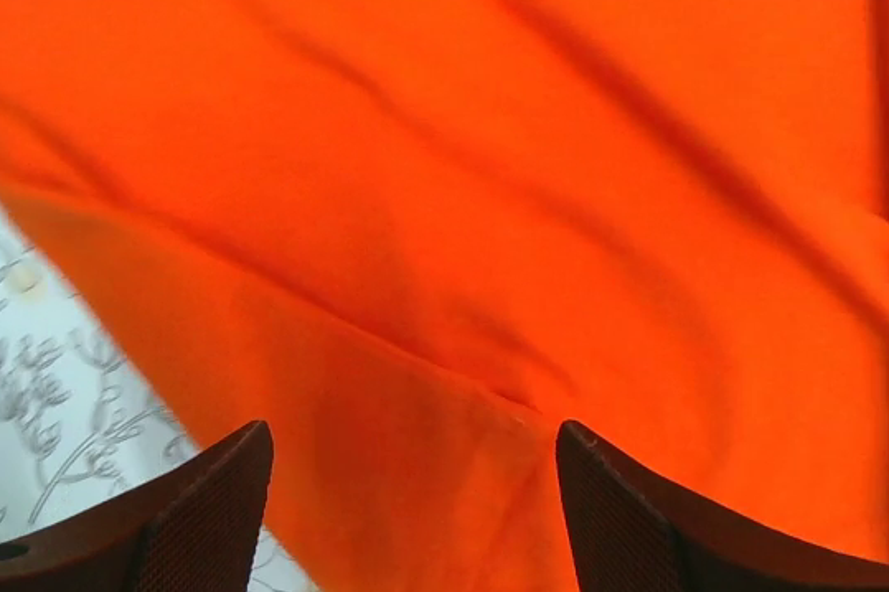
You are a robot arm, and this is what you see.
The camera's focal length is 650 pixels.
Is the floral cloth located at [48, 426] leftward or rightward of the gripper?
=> Left, as far as I can tell.
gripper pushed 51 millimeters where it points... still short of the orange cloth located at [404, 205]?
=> Yes.
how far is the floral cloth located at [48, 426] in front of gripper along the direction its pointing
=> Estimated 30 millimeters.
